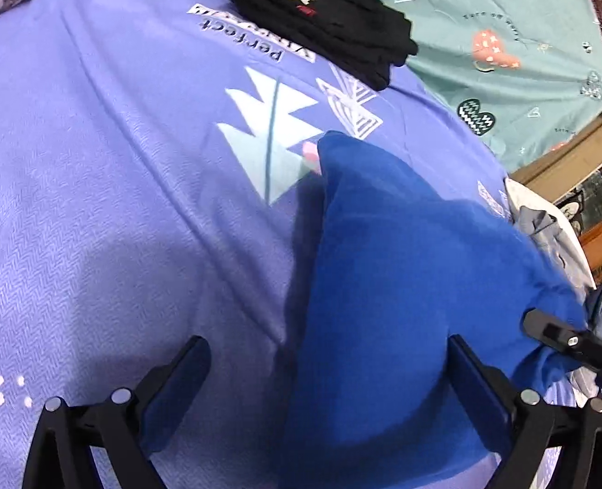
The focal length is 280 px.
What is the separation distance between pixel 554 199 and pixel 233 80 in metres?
1.22

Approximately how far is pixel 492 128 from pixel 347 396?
905 millimetres

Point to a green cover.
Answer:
(509, 34)

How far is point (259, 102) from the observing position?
9.03 inches

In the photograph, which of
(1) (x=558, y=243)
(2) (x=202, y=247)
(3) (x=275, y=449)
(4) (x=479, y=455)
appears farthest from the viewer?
(1) (x=558, y=243)

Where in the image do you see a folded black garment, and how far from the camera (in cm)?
(320,25), 26.9 cm

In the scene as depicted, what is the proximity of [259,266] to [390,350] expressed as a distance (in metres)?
0.09

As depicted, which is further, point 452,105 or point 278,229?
point 452,105

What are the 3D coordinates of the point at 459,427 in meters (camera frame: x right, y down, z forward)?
(0.064, 0.075, 0.085)

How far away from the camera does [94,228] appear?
0.11 meters

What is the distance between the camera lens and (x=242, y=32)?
0.818ft

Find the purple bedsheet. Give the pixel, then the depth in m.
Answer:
(95, 195), 0.119 m

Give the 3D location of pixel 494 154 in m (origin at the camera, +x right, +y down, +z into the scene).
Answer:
(0.622, -0.306, 0.732)

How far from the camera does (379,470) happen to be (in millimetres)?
75

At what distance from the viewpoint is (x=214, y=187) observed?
16.0cm

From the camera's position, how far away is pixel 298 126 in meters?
0.24

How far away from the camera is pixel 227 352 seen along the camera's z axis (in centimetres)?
12.4

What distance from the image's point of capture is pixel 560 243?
513mm

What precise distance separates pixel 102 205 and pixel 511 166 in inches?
43.34

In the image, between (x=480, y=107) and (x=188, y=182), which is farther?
(x=480, y=107)
